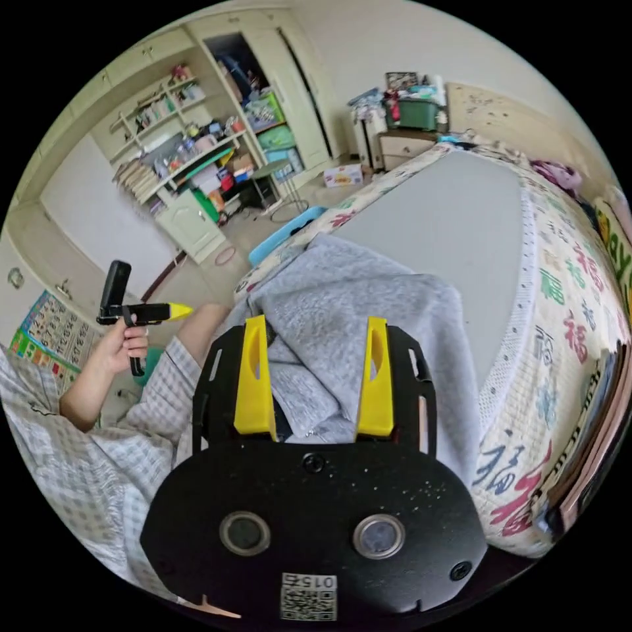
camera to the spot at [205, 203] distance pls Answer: 170.9 cm
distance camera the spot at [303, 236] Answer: 53.5 cm
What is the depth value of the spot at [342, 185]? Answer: 185.3 cm
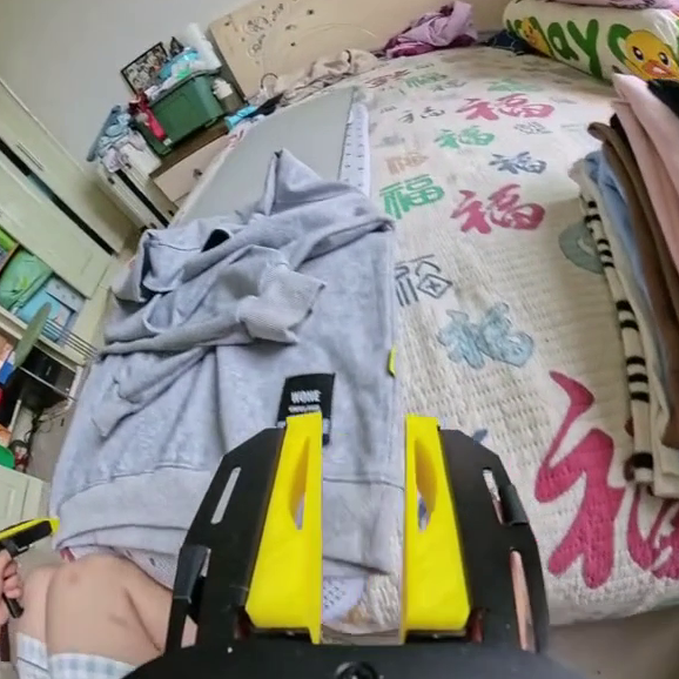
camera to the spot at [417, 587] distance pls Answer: 5.3 cm
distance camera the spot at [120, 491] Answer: 37.3 cm
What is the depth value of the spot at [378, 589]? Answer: 23.3 cm
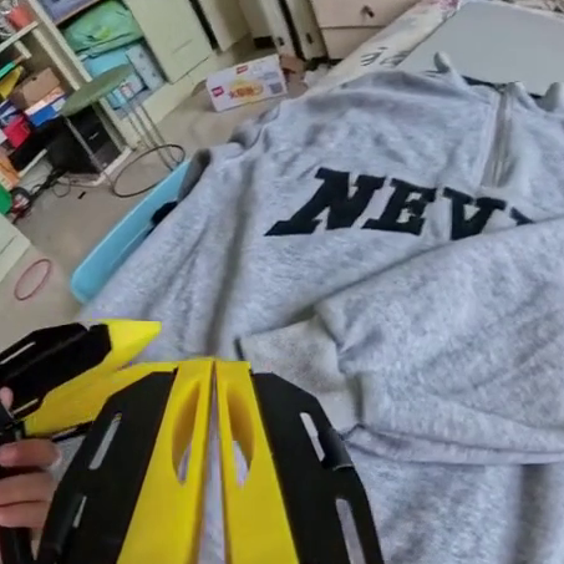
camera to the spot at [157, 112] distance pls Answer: 226.2 cm
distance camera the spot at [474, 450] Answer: 17.2 cm
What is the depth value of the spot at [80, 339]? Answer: 16.5 cm
